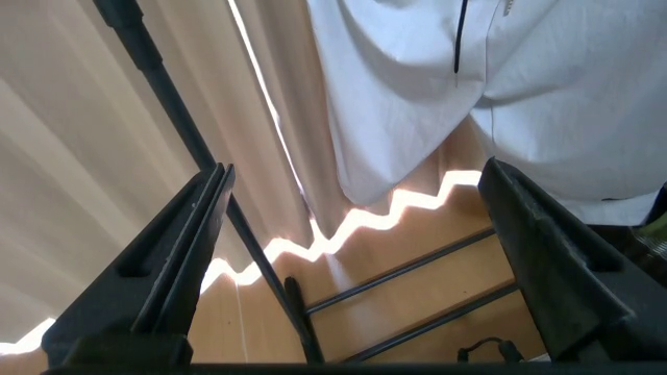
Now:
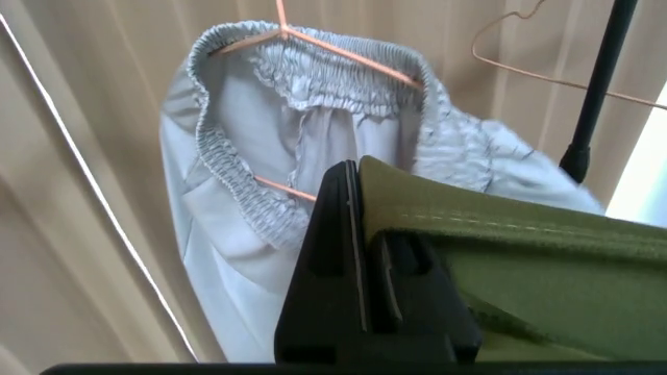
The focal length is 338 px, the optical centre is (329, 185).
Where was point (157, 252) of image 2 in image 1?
[265, 16]
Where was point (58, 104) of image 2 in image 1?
out of view
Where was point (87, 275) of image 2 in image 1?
[205, 36]
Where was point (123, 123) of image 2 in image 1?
out of view
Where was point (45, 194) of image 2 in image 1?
out of view
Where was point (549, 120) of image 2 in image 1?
out of view
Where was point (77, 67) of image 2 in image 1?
out of view
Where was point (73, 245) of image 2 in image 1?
out of view
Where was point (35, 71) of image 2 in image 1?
out of view
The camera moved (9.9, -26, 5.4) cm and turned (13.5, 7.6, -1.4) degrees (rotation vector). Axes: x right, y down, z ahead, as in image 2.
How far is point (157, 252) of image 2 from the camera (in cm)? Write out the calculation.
Same point in image 1: (265, 16)
Lens distortion: small
Without the rotation = (265, 16) rotated by (-13.5, -7.6, 1.4) degrees = (228, 101)
Shift in y = 101 - 252 = -151 px
Pixels from centre = 101 - 185 = -84 px
Depth = (focal length · move down - pixels from centre · move ahead) / shift = (338 · (-26) - (-84) · 5.4) / (-151) = (-8788 - (-453.6)) / (-151) = -8334.4 / (-151) = 55.2 cm
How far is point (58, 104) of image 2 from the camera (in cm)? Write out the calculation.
Same point in image 1: out of view, so can't triangulate
Depth ≈ 39.8 cm
